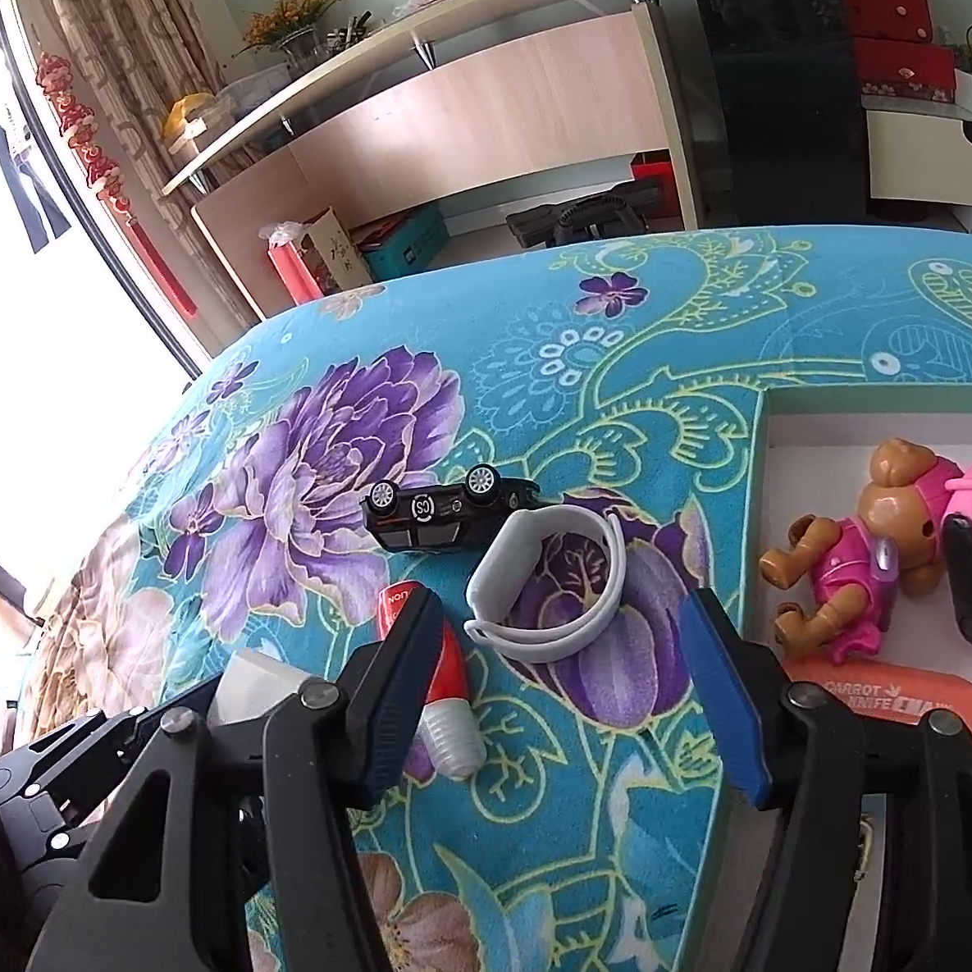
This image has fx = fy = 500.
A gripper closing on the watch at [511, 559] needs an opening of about 0.05 meters.
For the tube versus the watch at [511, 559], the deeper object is the watch.
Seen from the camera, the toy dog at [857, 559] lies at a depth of 0.12 meters.
